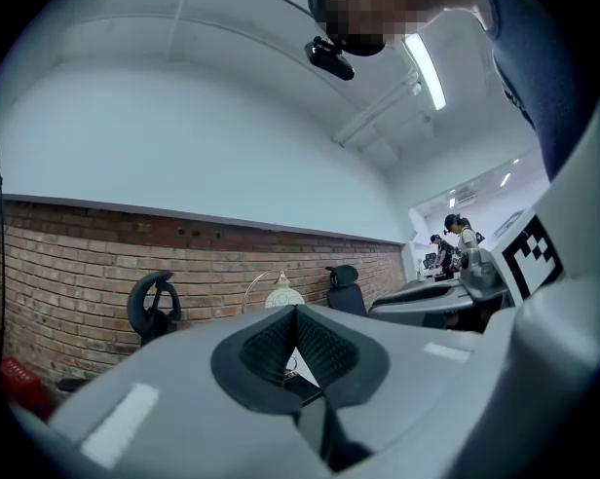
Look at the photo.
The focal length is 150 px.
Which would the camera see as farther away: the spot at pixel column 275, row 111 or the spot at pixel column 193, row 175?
the spot at pixel column 275, row 111
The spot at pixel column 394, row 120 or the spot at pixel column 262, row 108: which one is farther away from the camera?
the spot at pixel column 394, row 120
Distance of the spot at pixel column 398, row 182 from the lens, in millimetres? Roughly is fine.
2699 mm
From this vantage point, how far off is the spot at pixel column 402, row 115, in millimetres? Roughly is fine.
1679 mm
